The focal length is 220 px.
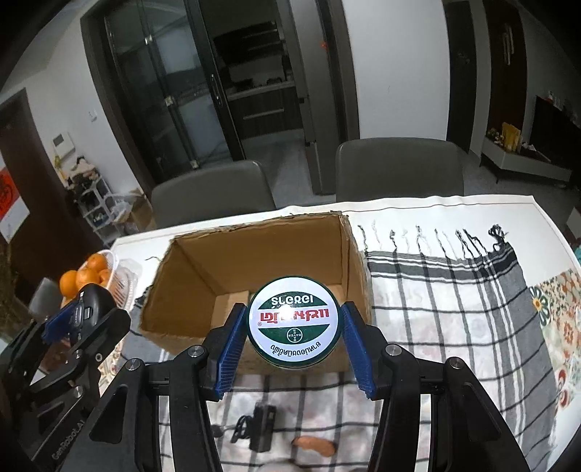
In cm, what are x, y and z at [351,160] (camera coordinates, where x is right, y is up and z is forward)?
(13.9, 21.6, 49.8)

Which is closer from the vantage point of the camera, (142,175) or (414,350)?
(414,350)

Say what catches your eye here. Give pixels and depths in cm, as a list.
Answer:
- open cardboard box [254,261]: 30.9 cm
- round green-and-white tin [294,323]: 10.3 cm
- black power adapter [261,423]: 21.2 cm
- checked cloth [454,309]: 28.2 cm

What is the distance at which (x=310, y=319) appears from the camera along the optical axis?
0.104 metres

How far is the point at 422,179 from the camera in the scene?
0.485 meters

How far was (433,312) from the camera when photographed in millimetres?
289

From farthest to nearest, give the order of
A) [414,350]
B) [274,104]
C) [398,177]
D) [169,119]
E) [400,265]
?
[274,104] > [169,119] > [398,177] > [400,265] > [414,350]

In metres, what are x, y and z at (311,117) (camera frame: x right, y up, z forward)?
(0.116, 0.871, 1.282)

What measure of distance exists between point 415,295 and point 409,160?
0.354 m

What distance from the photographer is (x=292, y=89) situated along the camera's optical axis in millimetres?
2447

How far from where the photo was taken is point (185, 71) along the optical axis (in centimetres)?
88.8

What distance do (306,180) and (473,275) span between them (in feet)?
5.957

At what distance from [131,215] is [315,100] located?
4.949 ft

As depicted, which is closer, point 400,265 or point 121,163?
point 400,265

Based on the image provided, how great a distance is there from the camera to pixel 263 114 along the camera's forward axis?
2.717 m

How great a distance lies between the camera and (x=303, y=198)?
179.3 cm

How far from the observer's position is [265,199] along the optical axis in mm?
524

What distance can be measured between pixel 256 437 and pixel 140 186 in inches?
70.15
